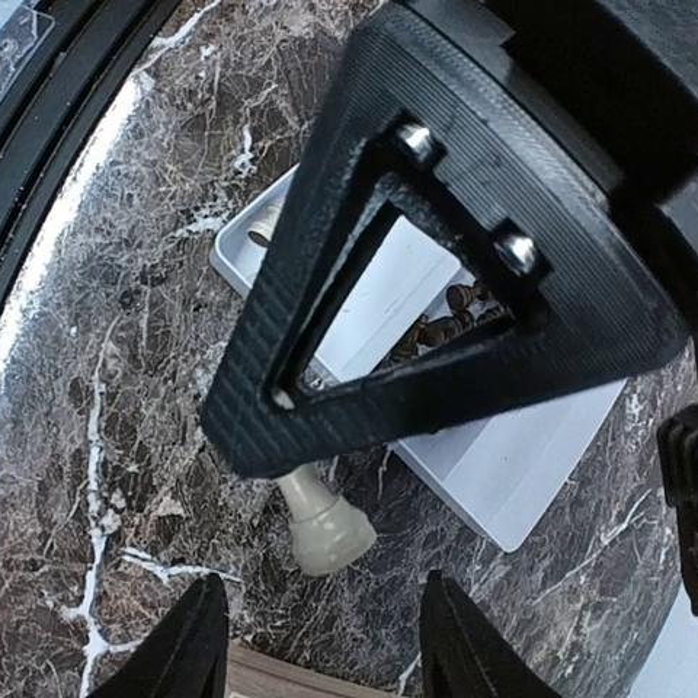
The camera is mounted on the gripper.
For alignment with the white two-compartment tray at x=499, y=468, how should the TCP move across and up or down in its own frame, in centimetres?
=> Right 12.2 centimetres and down 12.7 centimetres.
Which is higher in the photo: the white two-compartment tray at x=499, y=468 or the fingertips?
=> The white two-compartment tray at x=499, y=468.
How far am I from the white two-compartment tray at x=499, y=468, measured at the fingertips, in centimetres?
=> ~26.3 centimetres.
